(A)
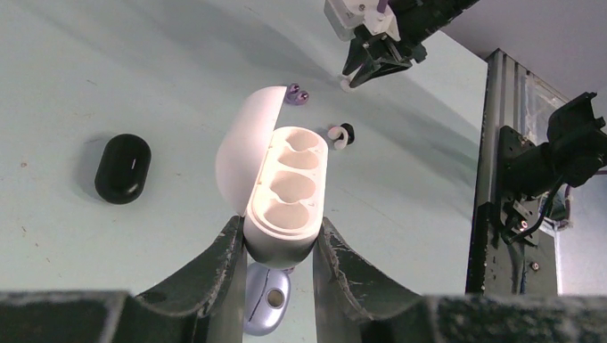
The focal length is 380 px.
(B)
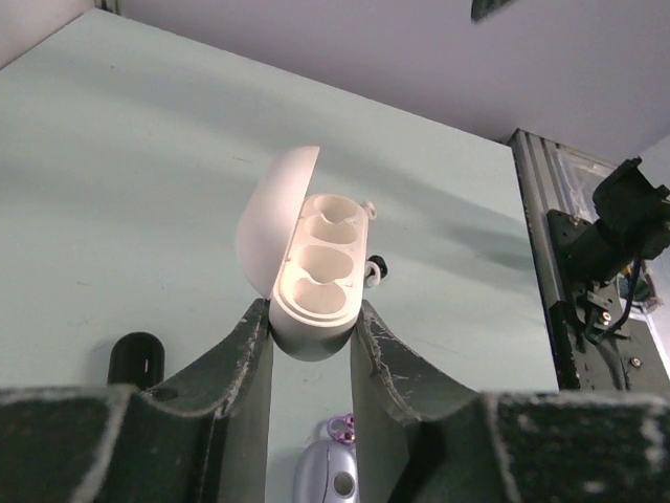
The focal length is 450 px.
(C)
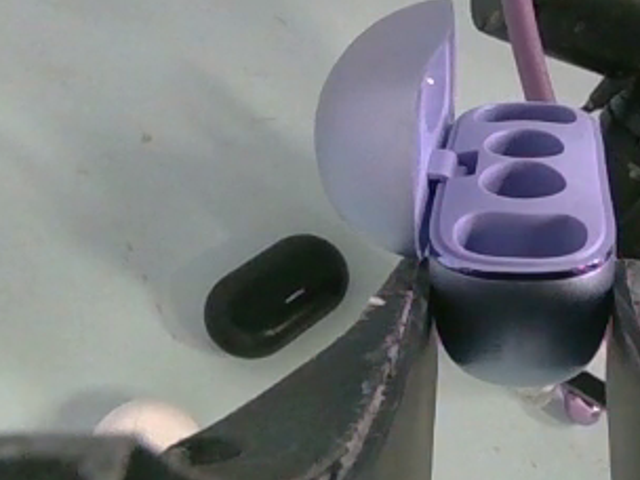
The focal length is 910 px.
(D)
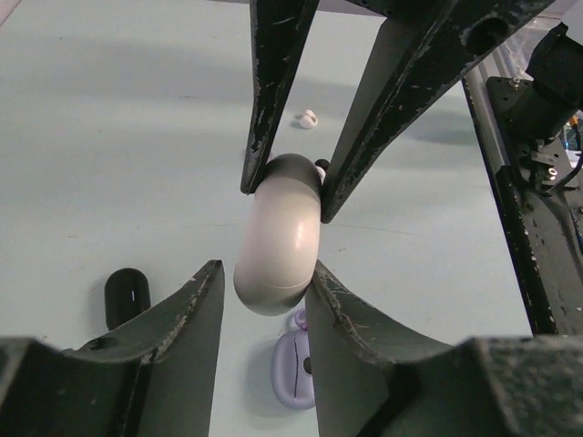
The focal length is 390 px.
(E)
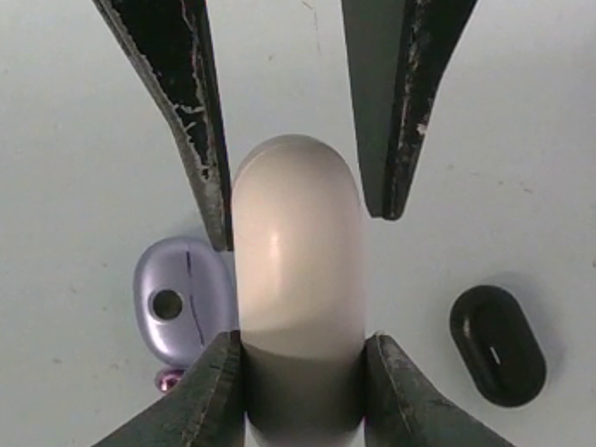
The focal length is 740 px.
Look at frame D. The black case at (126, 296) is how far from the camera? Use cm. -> 34.1 centimetres
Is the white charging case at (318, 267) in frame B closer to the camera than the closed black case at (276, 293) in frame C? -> yes
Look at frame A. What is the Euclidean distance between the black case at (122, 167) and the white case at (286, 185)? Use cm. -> 23.9 centimetres
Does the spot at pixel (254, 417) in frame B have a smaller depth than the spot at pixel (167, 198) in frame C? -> yes
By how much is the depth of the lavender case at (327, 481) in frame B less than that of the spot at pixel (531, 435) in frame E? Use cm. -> 8.5 centimetres
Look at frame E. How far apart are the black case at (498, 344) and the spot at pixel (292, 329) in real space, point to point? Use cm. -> 27.2 centimetres
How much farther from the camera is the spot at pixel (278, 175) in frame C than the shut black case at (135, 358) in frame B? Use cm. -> 12.5 centimetres
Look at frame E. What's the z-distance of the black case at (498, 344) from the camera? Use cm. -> 37.6 centimetres
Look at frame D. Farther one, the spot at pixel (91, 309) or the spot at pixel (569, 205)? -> the spot at pixel (569, 205)
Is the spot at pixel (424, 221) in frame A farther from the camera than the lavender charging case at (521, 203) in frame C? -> yes
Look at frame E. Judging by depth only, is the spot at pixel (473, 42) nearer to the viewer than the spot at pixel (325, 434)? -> no
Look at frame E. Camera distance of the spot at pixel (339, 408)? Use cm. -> 13.4 centimetres
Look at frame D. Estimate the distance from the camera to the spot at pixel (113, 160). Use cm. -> 45.0 centimetres
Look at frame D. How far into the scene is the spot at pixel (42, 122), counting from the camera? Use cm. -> 47.1 centimetres
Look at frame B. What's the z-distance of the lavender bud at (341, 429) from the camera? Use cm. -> 36.1 centimetres
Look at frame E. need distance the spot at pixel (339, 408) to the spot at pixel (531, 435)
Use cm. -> 30.2 centimetres
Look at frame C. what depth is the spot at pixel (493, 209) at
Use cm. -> 12.7 centimetres
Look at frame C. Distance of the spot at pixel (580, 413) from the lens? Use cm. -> 8.5 centimetres
